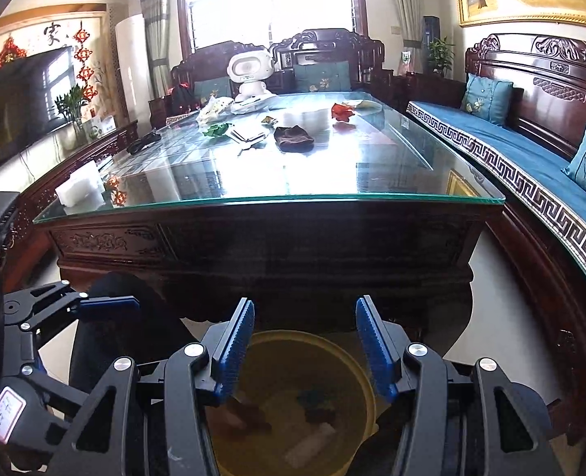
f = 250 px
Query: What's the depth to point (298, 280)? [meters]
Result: 0.364 m
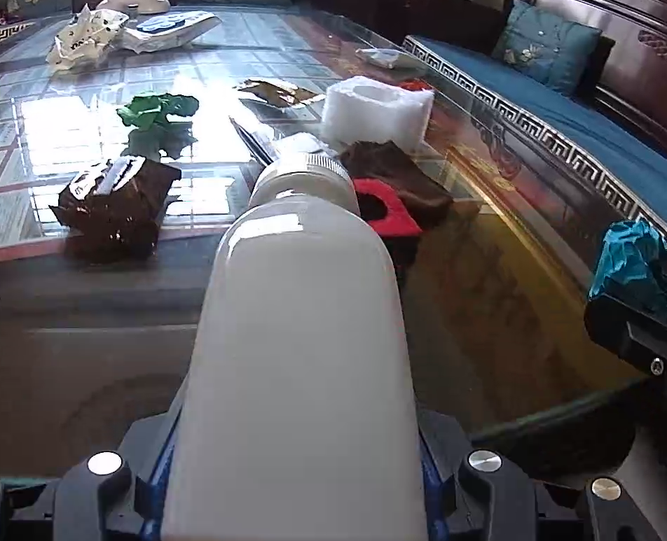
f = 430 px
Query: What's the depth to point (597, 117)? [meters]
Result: 1.257 m
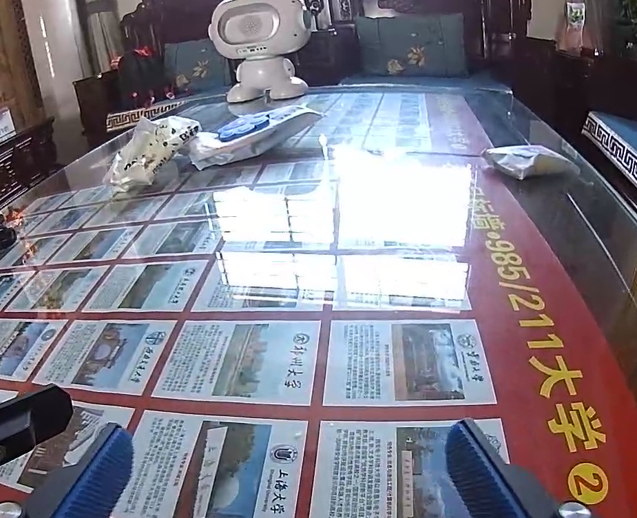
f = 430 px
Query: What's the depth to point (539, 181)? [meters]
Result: 0.467 m
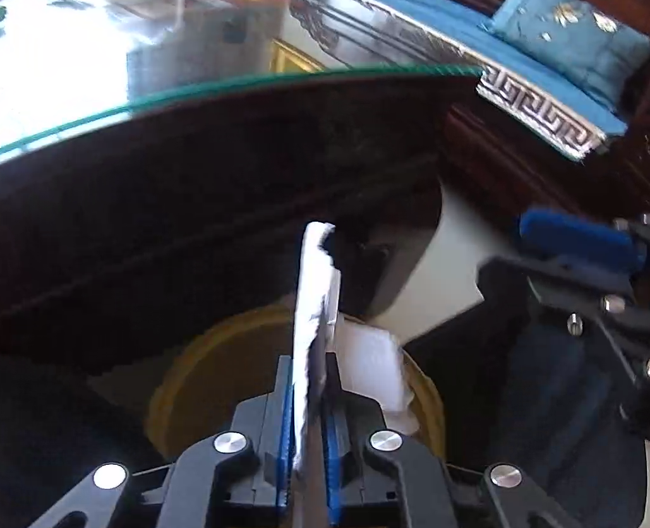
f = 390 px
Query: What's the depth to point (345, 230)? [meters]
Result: 0.429 m
